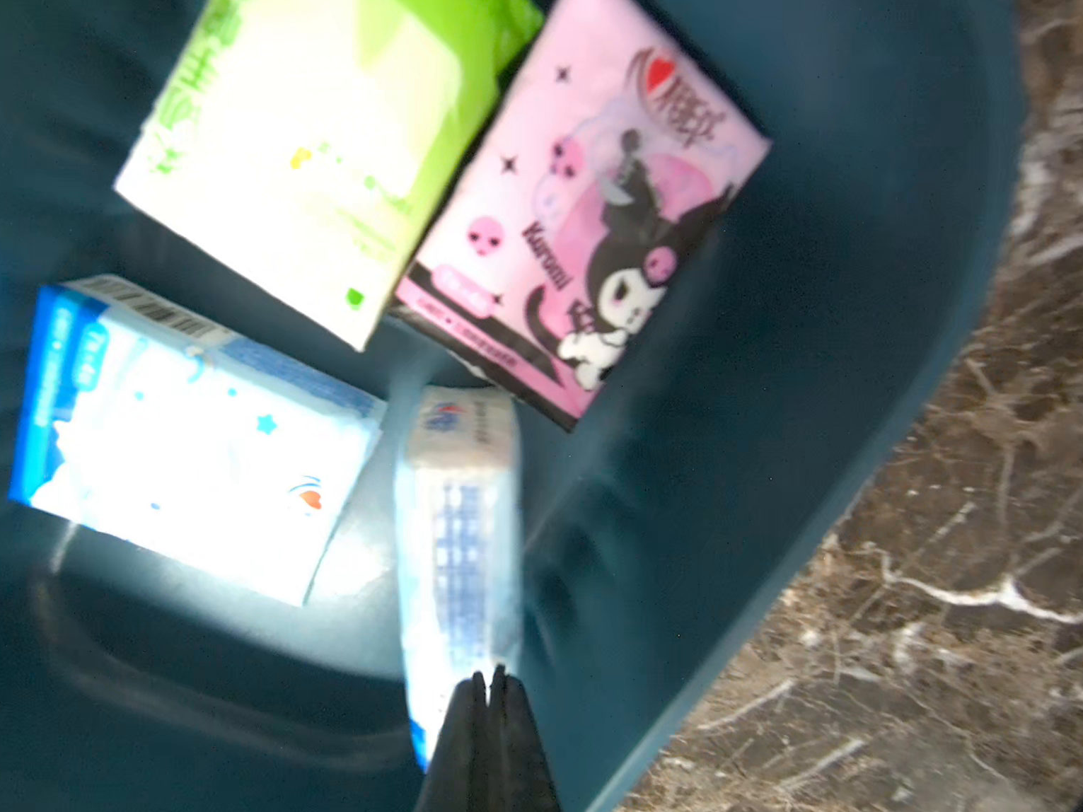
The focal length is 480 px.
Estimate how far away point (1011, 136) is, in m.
0.067
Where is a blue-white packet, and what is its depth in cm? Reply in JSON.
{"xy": [188, 443], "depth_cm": 10.7}
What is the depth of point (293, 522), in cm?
11.4
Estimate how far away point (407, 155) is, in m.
0.089
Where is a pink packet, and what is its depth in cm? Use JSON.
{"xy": [612, 163], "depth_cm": 9.3}
